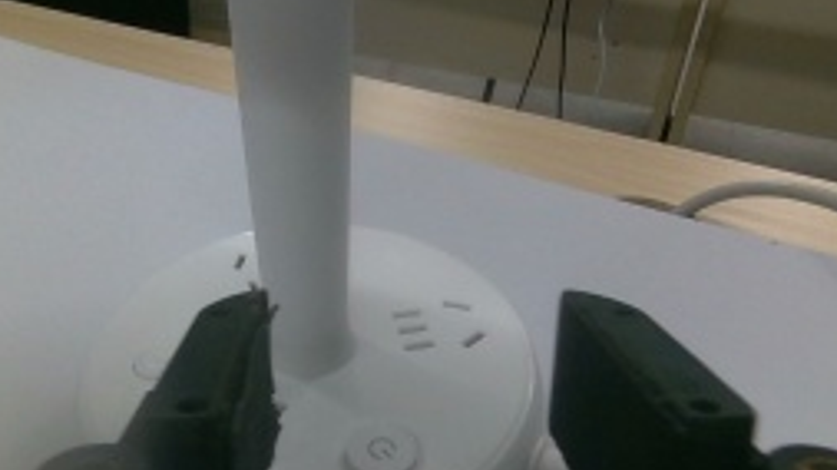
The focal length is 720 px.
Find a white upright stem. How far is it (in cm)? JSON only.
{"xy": [289, 124], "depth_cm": 13.4}
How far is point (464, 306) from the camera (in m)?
0.194
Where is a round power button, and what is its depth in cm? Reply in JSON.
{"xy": [378, 455], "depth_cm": 15.2}
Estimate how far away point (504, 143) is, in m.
0.373
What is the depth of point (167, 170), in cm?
31.0
